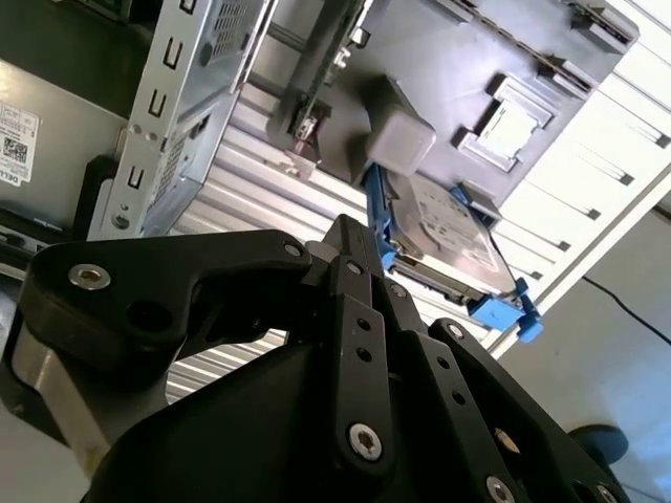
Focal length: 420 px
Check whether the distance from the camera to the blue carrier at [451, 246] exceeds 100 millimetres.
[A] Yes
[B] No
[A] Yes
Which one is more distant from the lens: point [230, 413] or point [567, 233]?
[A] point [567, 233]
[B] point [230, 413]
[A] point [567, 233]
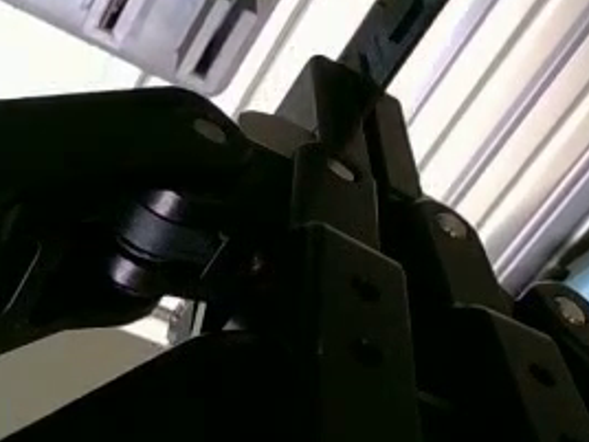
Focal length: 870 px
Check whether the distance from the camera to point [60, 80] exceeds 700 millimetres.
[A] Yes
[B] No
[B] No
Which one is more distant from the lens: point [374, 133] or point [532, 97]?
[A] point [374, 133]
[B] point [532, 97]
[B] point [532, 97]
